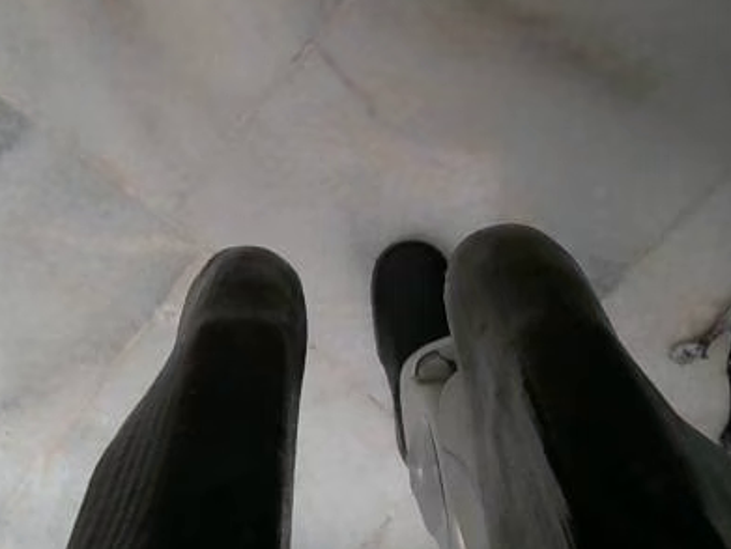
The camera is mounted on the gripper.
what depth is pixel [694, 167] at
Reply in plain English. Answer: Pixel [694, 167] sits about 63.4cm away.
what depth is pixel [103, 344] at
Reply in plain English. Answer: Pixel [103, 344] sits about 65.6cm away.
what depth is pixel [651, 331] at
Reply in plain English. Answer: Pixel [651, 331] sits about 65.4cm away.
